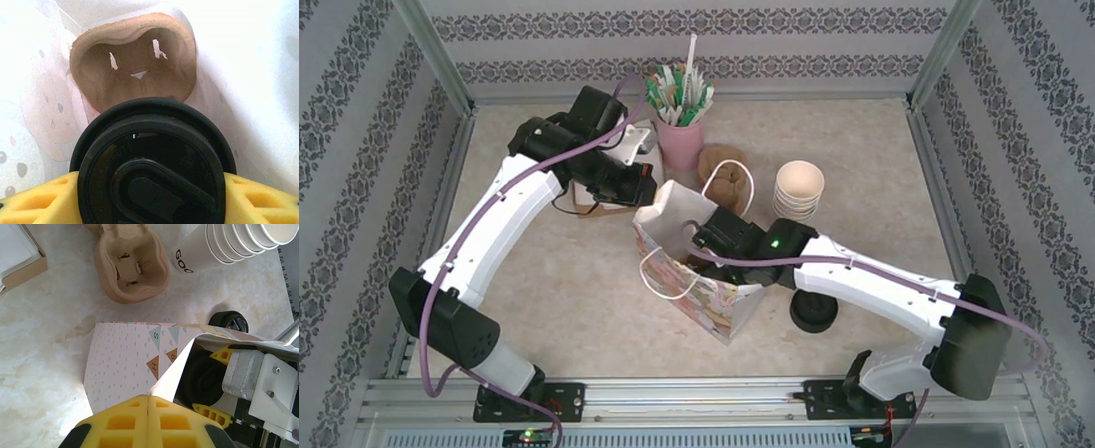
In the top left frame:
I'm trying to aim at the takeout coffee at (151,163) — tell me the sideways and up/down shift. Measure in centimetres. 0.0 to the right; 1.8 up
